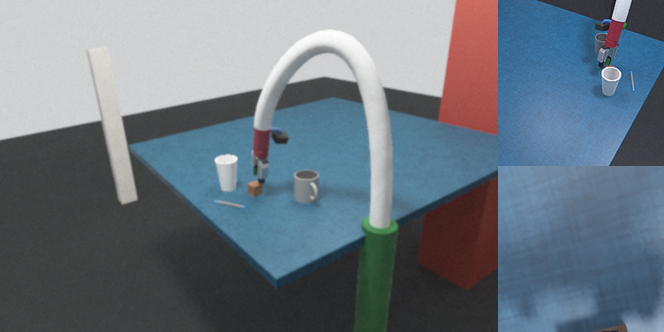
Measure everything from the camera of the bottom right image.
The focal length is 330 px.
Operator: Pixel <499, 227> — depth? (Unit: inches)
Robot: 7.2
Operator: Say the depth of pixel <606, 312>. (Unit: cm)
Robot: 17.7
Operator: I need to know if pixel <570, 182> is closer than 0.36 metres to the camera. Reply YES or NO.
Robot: YES
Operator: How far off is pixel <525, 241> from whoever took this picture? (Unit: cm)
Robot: 18.1
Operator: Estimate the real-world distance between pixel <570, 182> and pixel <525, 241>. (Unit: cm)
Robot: 3.9
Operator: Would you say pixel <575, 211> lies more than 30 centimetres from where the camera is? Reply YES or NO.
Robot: NO
